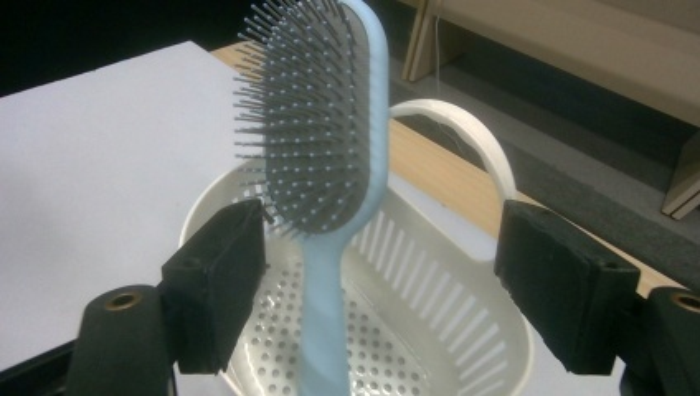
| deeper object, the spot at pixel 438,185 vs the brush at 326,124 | spot at pixel 438,185 |
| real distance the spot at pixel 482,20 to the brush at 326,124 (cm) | 155.6 |
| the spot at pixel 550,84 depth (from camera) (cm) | 195.5 |
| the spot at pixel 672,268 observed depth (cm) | 121.8 |
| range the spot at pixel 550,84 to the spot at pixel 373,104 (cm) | 218.8 |
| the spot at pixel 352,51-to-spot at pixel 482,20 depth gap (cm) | 129.8 |
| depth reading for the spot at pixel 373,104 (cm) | 15.0 |
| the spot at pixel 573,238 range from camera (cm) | 7.7 |
